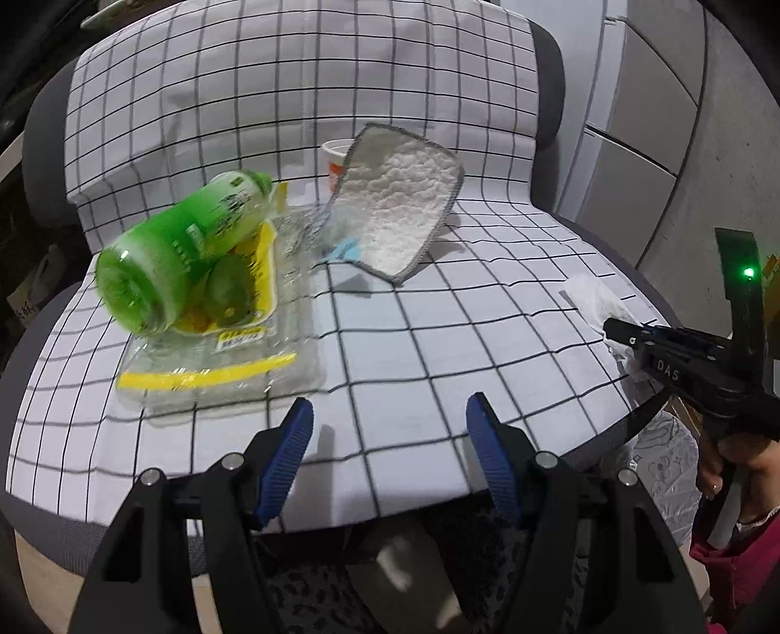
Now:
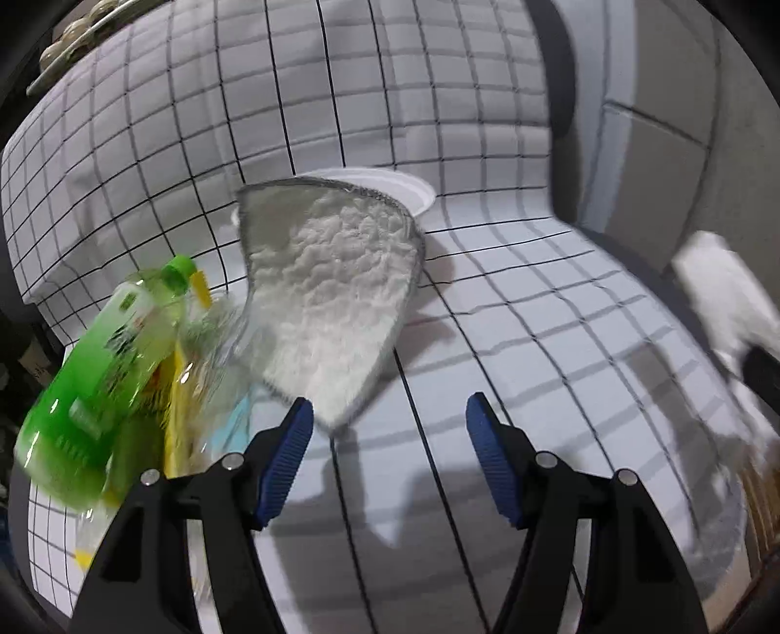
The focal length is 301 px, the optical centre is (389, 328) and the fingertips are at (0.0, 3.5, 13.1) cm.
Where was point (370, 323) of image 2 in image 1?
[420, 223]
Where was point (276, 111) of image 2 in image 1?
[351, 90]
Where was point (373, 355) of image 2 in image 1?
[420, 242]
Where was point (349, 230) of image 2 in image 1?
[419, 164]
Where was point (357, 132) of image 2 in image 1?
[403, 119]
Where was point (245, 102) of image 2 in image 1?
[331, 77]
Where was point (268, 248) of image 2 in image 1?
[365, 166]
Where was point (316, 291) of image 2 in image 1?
[388, 199]
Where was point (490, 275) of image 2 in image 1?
[485, 227]
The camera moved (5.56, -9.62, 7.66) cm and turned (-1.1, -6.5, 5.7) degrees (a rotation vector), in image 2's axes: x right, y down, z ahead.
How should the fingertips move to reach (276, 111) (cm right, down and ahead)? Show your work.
In image 1: (351, 90)
Lens distortion: too large to triangulate
Depth by eye ≈ 19.6 cm
Right of the camera ≈ -9.7 cm
Down from the camera ≈ -18.7 cm
From the fingertips = (right, down, depth) - fingertips = (-9.7, -18.7, 19.6) - (0.0, 3.5, 13.1) = (-9.7, -22.2, 6.5) cm
Between the fingers? no
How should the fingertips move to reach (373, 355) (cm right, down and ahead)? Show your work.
In image 1: (420, 242)
Lens distortion: small
With the camera's turn undone = (420, 242) rotated by (1.1, 6.5, -5.7) degrees = (446, 230)
Disparity in y = 230 - 355 = -125 px
Pixels from centre = 230 - 328 = -98 px
Depth = (focal length * move down - pixels from centre * move ahead) / disparity = (301 * (-9.62) - (-98) * 7.66) / (-125) = (-2895.62 - (-750.68)) / (-125) = -2144.94 / (-125) = 17.2 cm
Right of the camera = (x - centre x) * depth / focal length = (373 - 389) * 17.2 / 301 = -0.9 cm
Down from the camera = (y - centre y) * depth / focal length = (355 - 328) * 17.2 / 301 = 1.5 cm
From the fingertips = (right, down, depth) - fingertips = (-0.9, 1.5, 17.2) - (0.0, 3.5, 13.1) = (-0.9, -2.0, 4.1) cm
Between the fingers? no
